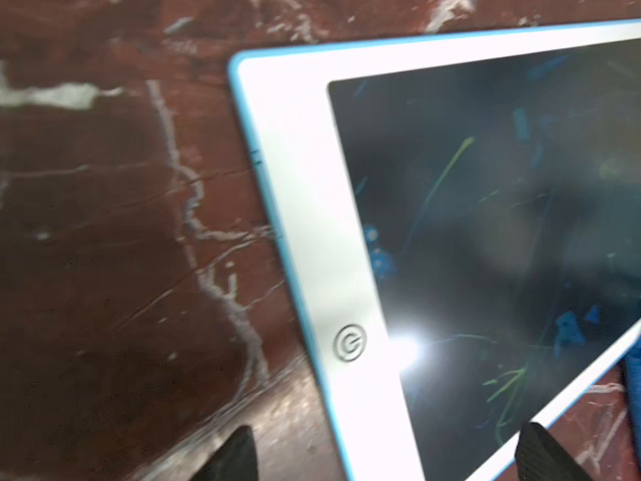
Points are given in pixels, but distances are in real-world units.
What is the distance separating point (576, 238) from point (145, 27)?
21.3 centimetres

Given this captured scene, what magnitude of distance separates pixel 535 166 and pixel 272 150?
134 millimetres

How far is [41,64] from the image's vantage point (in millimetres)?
106

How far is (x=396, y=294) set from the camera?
0.145 m

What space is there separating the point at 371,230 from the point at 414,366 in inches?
2.26

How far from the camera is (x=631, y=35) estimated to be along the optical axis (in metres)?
0.195

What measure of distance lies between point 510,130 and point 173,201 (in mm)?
148

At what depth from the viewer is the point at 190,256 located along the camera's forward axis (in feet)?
0.394

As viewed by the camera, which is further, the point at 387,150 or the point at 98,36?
the point at 387,150

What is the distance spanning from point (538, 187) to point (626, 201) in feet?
0.283

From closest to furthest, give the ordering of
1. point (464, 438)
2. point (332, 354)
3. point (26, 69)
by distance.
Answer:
point (26, 69)
point (332, 354)
point (464, 438)

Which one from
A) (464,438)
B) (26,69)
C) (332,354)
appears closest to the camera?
(26,69)

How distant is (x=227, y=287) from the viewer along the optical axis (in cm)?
12.4

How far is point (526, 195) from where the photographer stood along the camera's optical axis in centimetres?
16.9

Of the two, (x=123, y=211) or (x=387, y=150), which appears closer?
(x=123, y=211)

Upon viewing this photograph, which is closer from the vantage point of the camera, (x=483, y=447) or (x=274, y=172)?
(x=274, y=172)

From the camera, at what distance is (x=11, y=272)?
0.107 metres

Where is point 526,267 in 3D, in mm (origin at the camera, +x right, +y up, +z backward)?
(105, -13, -171)

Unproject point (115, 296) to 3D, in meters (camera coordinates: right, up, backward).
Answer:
(-0.055, -0.014, -0.114)

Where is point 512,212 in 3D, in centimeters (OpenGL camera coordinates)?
(9.5, 1.3, -16.7)

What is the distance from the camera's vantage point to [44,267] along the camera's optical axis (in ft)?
0.357

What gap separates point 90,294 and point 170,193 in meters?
0.032

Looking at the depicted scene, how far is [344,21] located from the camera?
0.438 ft
